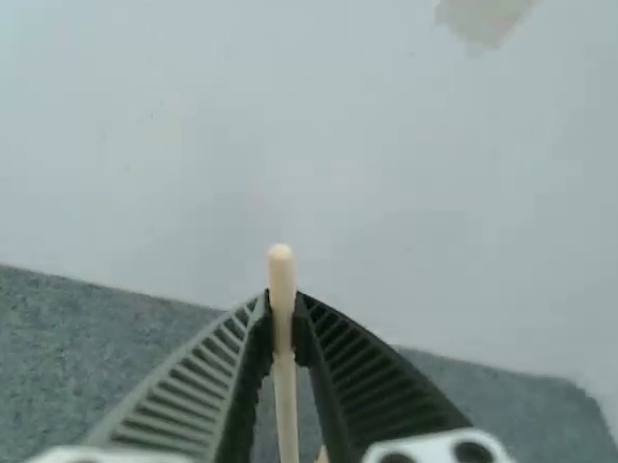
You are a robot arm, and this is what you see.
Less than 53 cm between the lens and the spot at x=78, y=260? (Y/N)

Y

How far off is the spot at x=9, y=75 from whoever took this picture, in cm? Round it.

Close to 31 cm.

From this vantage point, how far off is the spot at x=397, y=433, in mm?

Close to 81 mm.

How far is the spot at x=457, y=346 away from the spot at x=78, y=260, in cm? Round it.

Looks like 44 cm.

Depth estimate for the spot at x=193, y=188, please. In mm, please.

387 mm, roughly.

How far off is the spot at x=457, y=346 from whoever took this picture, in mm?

Depth: 597 mm.

